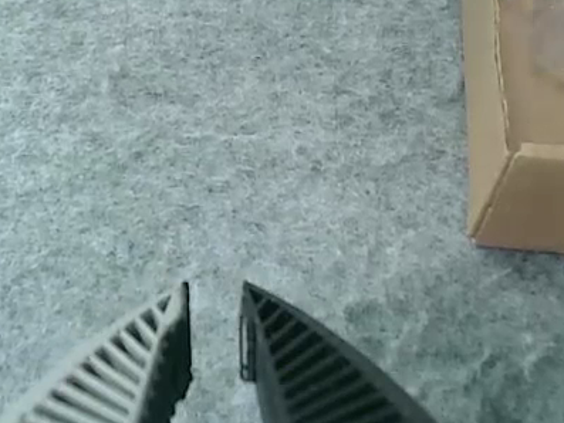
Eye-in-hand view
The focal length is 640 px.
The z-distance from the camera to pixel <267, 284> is 0.220 m.
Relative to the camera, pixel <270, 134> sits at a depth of 0.252 m.
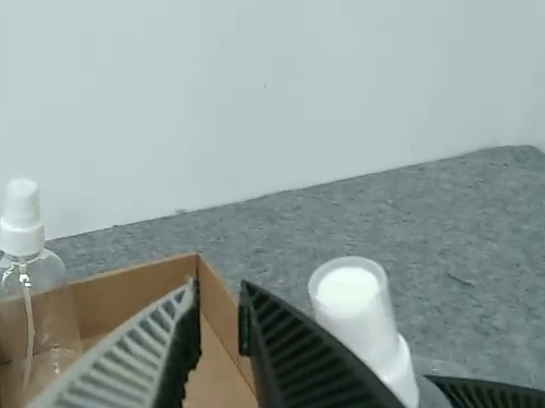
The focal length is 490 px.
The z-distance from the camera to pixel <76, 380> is 0.089 m.
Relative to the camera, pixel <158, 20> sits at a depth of 0.513 m.
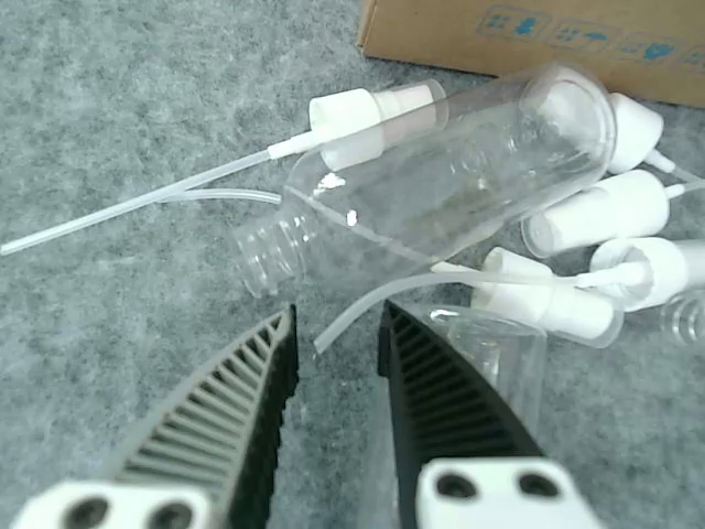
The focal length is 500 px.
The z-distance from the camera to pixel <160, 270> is 0.161 m.
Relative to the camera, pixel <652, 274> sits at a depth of 0.157 m.
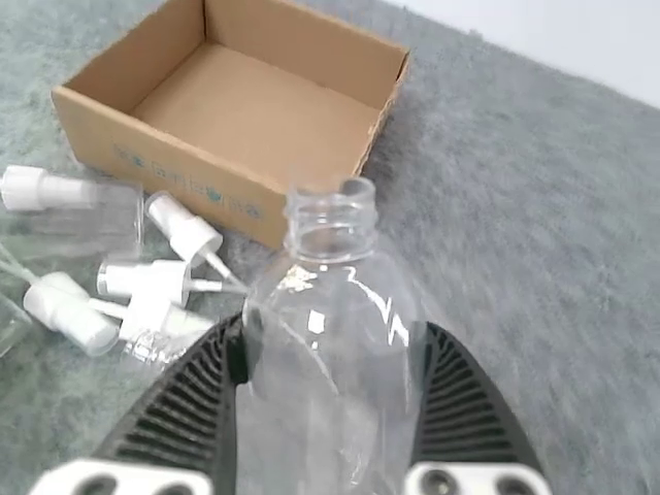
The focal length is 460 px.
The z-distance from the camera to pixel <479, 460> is 0.082 m.
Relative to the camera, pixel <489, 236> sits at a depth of 0.316 m.
